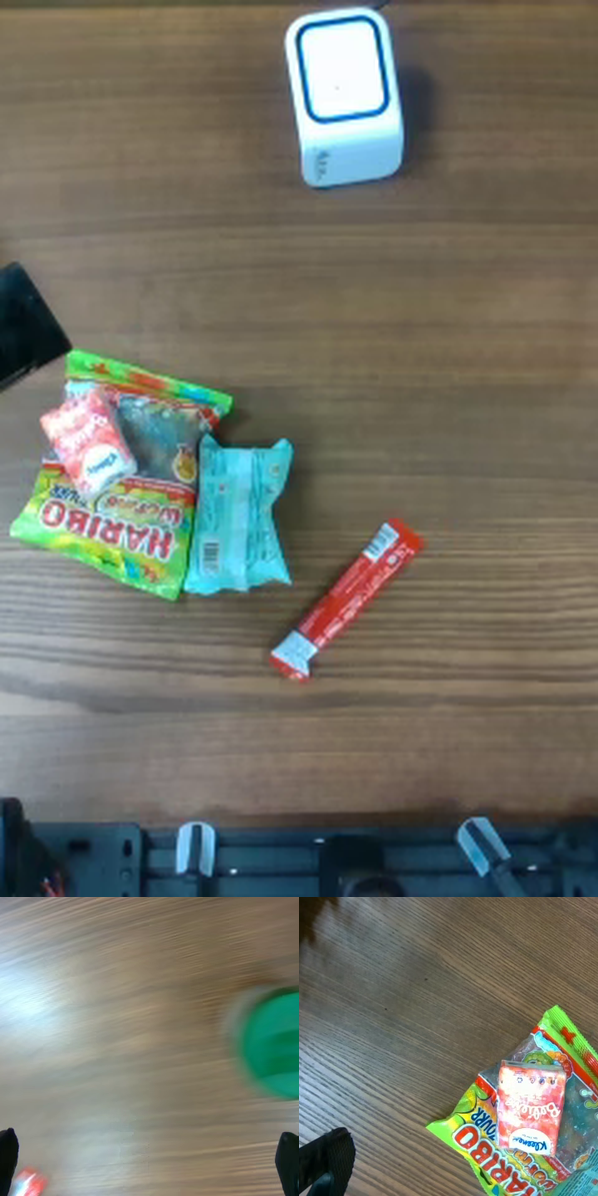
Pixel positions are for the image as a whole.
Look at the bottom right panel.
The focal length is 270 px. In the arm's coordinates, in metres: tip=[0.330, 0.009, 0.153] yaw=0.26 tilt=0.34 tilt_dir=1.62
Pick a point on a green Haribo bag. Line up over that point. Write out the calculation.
Green Haribo bag: pixel (588, 1103)
Going straight down, the gripper lands at: (476, 1060)
Error right in the picture ≈ 0.099 m
Error up in the picture ≈ -0.034 m
Picture right, in the arm's axes = (cos(yaw), sin(yaw)) = (cos(0.26), sin(0.26)) = (0.966, 0.257)
Picture up, in the arm's axes = (-sin(yaw), cos(yaw)) = (-0.257, 0.966)
Move = error right × picture right + error up × picture up = 0.099 × (0.966, 0.257) + (-0.034) × (-0.257, 0.966) = (0.104, -0.007) m
Goal = tip + move = (0.330, 0.009) + (0.104, -0.007) = (0.434, 0.002) m
Distance to move = √(0.104² + (-0.007)²) = 0.104 m
Lined up before the move (within 0.02 m)? 0.104 ≥ 0.02, so no
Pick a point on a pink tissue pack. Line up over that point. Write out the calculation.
Pink tissue pack: pixel (532, 1105)
Going straight down, the gripper lands at: (476, 1060)
Error right in the picture ≈ 0.043 m
Error up in the picture ≈ -0.027 m
Picture right, in the arm's axes = (cos(yaw), sin(yaw)) = (cos(0.26), sin(0.26)) = (0.966, 0.257)
Picture up, in the arm's axes = (-sin(yaw), cos(yaw)) = (-0.257, 0.966)
Move = error right × picture right + error up × picture up = 0.043 × (0.966, 0.257) + (-0.027) × (-0.257, 0.966) = (0.048, -0.015) m
Goal = tip + move = (0.330, 0.009) + (0.048, -0.015) = (0.378, -0.006) m
Distance to move = √(0.048² + (-0.015)²) = 0.050 m
Lined up before the move (within 0.02 m)? 0.050 ≥ 0.02, so no
